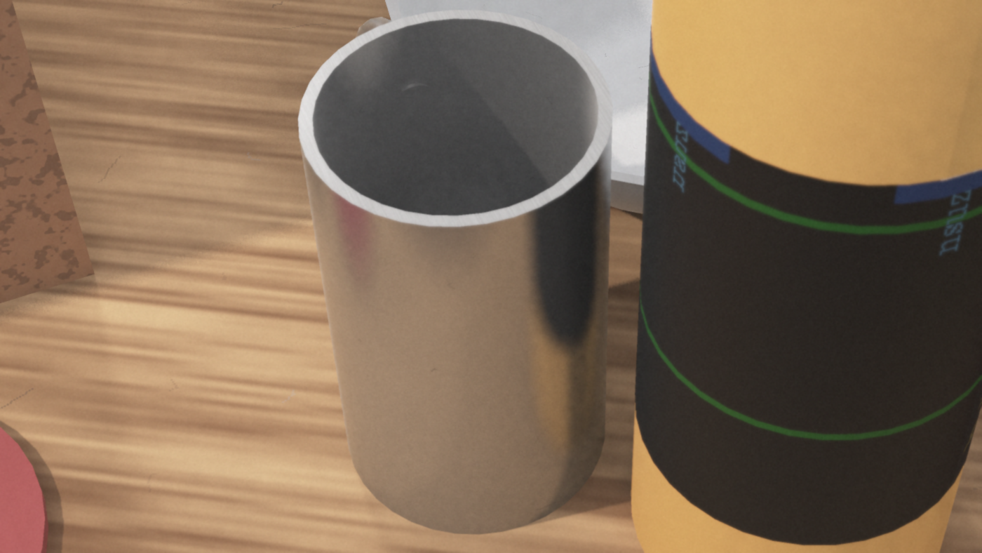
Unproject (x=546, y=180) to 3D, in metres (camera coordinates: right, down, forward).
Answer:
(0.013, -0.023, 0.421)

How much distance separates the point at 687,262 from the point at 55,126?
10.34 inches

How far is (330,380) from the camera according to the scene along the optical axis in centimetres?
46.6

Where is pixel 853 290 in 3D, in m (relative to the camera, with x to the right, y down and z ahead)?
(0.065, 0.003, 0.319)

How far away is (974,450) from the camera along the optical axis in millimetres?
444

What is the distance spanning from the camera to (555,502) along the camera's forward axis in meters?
0.43

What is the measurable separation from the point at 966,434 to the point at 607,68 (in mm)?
199

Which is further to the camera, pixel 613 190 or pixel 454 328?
pixel 613 190

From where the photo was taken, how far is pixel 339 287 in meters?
0.39

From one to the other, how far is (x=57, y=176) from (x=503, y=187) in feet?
0.40

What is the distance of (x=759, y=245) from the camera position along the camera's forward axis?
1.043 feet

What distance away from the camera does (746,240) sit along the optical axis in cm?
31.9

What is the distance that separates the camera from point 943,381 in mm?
346

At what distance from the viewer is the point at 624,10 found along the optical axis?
55.4cm

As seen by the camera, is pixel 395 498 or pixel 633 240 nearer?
pixel 395 498

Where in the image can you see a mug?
(471, 296)

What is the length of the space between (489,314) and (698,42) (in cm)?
9.4

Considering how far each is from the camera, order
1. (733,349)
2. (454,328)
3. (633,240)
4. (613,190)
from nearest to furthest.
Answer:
(733,349) < (454,328) < (613,190) < (633,240)
